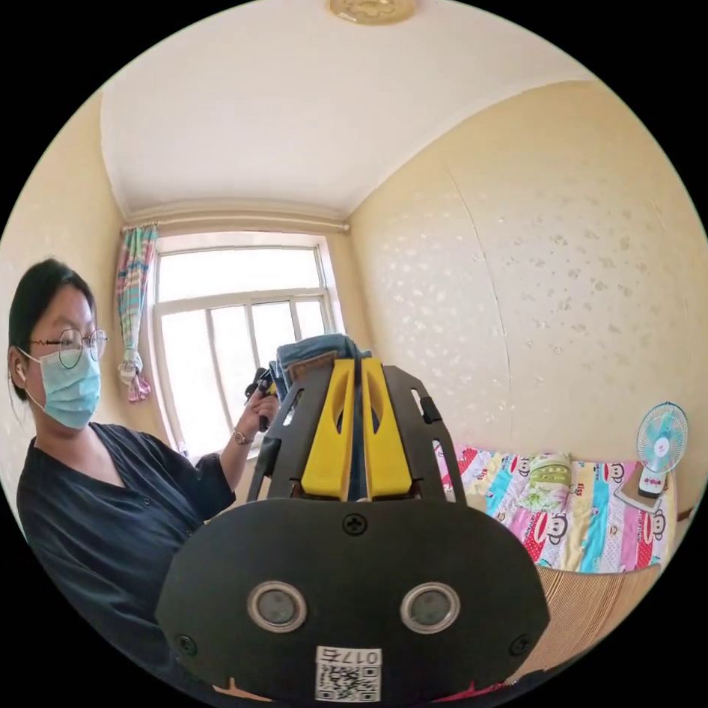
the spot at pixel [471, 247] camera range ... 1.30 m
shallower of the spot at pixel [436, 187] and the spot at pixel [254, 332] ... the spot at pixel [436, 187]
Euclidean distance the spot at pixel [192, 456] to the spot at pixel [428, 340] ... 2.38 m
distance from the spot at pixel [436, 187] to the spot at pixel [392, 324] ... 1.37 m
